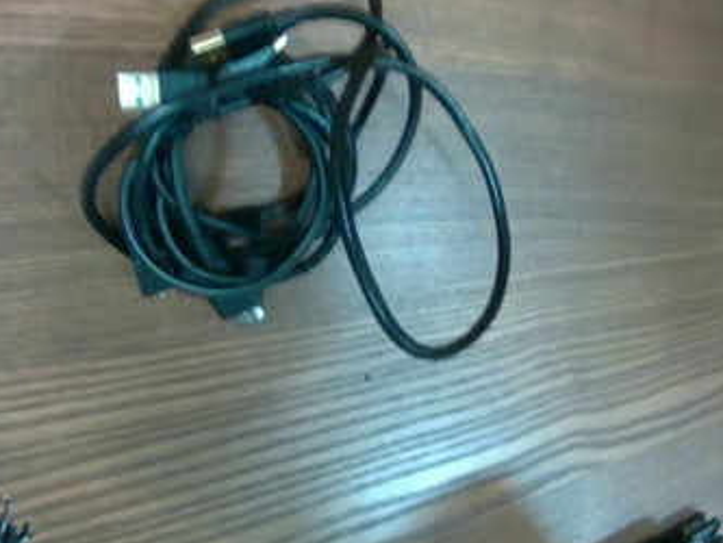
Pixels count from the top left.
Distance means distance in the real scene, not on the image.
Between pixel x=289, y=146 and pixel x=259, y=279, the distance is 7.5 cm.
Judging by eye, pixel x=259, y=279 is 29.3 cm from the camera.
Pixel x=491, y=279 lies at a distance from pixel x=257, y=46 of about 20.8 cm.
For pixel x=491, y=279 versus pixel x=602, y=413, the deeper object is pixel x=602, y=413.
